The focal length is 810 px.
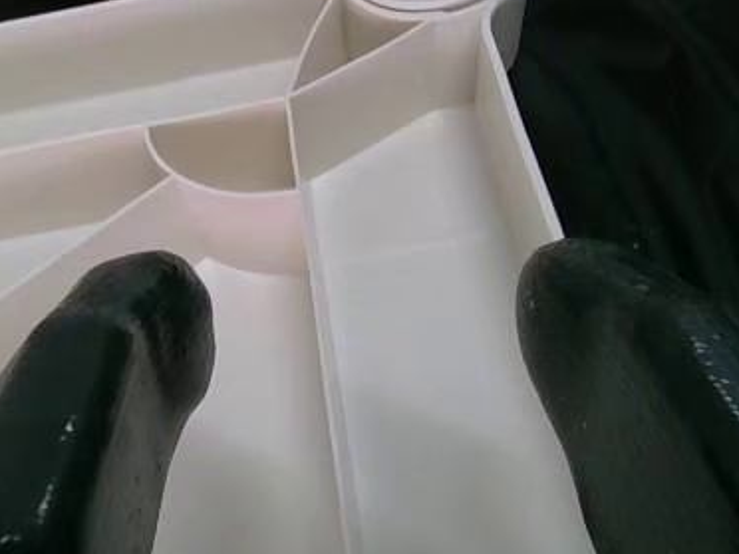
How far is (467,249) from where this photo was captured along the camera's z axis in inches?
7.37

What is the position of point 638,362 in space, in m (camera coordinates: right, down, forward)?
(0.023, 0.007, 0.074)

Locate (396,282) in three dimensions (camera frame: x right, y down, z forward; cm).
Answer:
(0.6, 0.1, 18.4)

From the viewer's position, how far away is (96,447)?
6.2cm

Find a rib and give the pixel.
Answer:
[328, 342]

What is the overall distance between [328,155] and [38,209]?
0.252ft

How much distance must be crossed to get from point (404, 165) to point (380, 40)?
0.127 ft

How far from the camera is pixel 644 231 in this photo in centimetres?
21.1

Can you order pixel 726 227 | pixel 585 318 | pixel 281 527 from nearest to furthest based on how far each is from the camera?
pixel 585 318
pixel 281 527
pixel 726 227

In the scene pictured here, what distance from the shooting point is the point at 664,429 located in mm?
70

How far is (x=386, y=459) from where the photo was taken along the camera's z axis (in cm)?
15.4

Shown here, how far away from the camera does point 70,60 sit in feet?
0.79

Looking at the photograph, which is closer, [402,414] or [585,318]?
[585,318]

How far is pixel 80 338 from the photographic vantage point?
0.07 metres

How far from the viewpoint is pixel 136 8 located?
0.771 ft

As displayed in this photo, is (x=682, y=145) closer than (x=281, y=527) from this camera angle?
No

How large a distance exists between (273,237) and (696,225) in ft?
0.35

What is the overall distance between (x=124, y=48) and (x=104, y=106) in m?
0.02
